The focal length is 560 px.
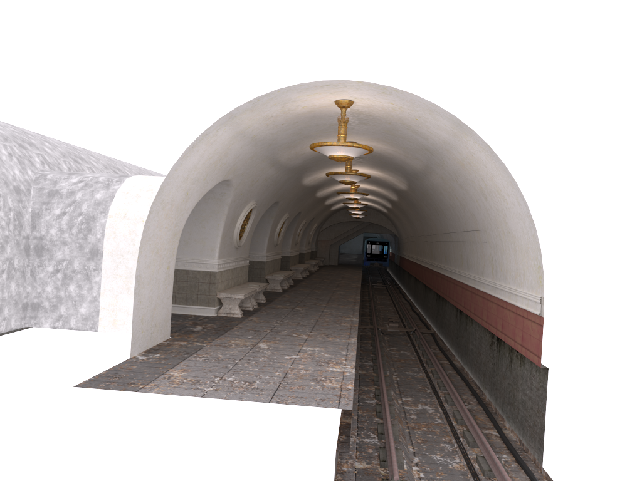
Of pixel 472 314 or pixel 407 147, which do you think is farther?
pixel 472 314

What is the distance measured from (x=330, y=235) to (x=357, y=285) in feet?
50.0

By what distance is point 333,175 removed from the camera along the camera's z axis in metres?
12.1

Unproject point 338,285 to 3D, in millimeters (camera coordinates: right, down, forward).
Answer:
(702, 1787, 21854)

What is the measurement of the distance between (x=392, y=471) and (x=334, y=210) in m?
27.1

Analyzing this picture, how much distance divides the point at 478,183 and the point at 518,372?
10.3 ft

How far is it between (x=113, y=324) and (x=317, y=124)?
5071mm

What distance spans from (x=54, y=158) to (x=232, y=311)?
4.92 meters

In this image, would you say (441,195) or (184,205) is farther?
(441,195)

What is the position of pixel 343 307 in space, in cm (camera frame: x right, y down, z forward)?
(60, 181, 1495)

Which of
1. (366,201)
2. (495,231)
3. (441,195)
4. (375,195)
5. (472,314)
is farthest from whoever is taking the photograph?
(366,201)

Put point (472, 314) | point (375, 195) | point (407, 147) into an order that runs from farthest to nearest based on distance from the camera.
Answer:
1. point (375, 195)
2. point (472, 314)
3. point (407, 147)

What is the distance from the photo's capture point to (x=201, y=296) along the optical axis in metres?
12.2

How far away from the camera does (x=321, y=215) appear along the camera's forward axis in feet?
100

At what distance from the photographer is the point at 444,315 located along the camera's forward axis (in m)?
16.7

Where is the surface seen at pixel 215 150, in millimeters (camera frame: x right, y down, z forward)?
(-1661, -1414, 8740)

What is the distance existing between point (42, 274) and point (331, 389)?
5851 mm

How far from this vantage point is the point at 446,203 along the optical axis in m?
13.2

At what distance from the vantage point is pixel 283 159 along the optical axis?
12.4 metres

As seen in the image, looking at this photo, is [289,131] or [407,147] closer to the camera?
[289,131]

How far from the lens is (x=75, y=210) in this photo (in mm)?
9723

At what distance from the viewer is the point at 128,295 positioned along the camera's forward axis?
9507 millimetres

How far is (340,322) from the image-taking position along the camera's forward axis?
12329 millimetres
